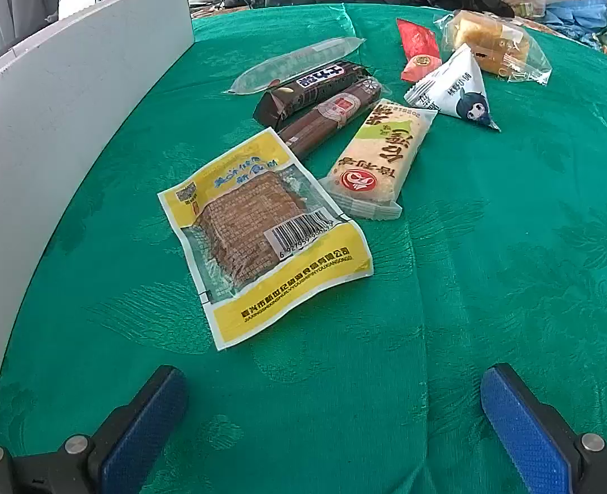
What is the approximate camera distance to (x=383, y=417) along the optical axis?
9.9cm

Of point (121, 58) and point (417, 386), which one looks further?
point (121, 58)

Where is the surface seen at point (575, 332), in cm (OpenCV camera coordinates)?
(11.1, 3.4, 10.7)

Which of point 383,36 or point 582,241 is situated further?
point 383,36

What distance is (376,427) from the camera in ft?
0.318

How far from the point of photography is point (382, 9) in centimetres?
43.9

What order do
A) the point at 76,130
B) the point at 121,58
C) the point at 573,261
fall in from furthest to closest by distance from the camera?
the point at 121,58 → the point at 76,130 → the point at 573,261

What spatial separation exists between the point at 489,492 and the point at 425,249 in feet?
0.326

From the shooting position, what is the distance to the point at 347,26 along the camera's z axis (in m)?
0.367

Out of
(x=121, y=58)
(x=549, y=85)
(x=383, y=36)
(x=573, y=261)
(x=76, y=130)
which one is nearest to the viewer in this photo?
(x=573, y=261)

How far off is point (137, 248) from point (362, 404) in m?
0.123

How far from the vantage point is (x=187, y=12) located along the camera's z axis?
34.4cm

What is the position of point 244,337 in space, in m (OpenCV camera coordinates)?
(-0.021, 0.031, 0.119)

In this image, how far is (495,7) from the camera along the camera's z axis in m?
0.801

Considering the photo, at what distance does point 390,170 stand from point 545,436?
12.4cm

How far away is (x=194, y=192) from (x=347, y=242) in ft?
0.271

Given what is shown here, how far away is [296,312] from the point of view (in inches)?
4.98

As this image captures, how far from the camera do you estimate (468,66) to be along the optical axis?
185mm

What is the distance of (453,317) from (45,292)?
0.630ft

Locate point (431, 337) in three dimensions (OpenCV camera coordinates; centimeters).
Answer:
(4.6, 3.2, 11.5)

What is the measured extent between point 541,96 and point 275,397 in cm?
32.9

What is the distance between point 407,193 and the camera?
16.3cm

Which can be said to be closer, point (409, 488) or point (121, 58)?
point (409, 488)
